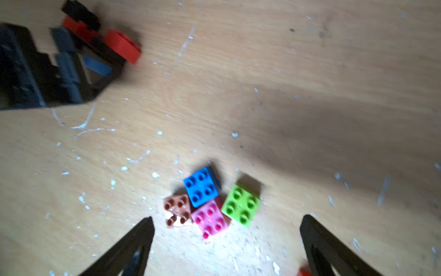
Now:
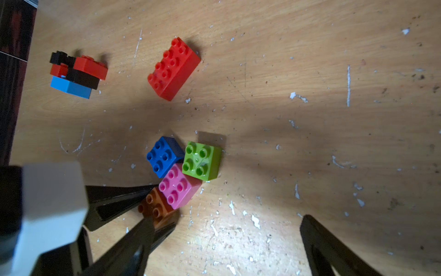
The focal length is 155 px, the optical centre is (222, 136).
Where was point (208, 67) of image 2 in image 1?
[265, 111]
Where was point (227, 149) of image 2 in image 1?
[265, 199]
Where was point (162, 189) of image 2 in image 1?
[197, 222]
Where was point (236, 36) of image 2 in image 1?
[300, 94]
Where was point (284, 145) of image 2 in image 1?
[318, 215]
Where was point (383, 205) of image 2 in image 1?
out of view
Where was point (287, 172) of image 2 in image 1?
hidden
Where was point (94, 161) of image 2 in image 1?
[102, 151]
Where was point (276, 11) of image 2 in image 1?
[344, 92]
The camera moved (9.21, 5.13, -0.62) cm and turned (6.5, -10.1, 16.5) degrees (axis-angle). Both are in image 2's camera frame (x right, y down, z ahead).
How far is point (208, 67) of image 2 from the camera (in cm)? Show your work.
Same point in image 1: (265, 111)
Lens distortion: small
Without the rotation = (265, 111) rotated by (-6.5, 10.1, -16.5) degrees = (288, 112)
Parallax in x = 288 − 208 = 80 px
Pixels from centre = 288 − 222 = 66 px
Depth = (focal length × move right − pixels from centre × move ahead) / parallax = (155 × 9.21 − 66 × (-0.62)) / 80 = (1427.55 − (-40.92)) / 80 = 1468.47 / 80 = 18.4 cm
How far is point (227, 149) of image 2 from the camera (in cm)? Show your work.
Same point in image 1: (265, 199)
Lens distortion: small, but non-square pixels can throw off triangulation
Depth ≈ 16.2 cm
